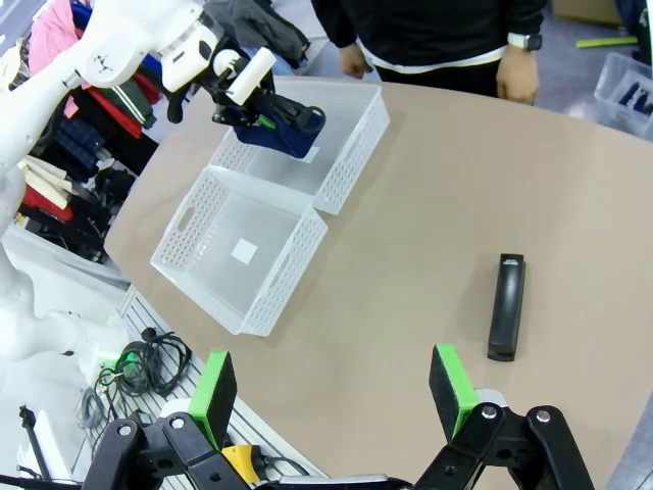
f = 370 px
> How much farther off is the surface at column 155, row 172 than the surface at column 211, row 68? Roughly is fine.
About 0.50 m.
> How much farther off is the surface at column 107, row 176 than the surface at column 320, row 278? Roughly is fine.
About 2.33 m.
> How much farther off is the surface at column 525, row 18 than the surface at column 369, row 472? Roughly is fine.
About 0.07 m.
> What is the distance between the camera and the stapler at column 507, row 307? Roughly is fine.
About 0.36 m.
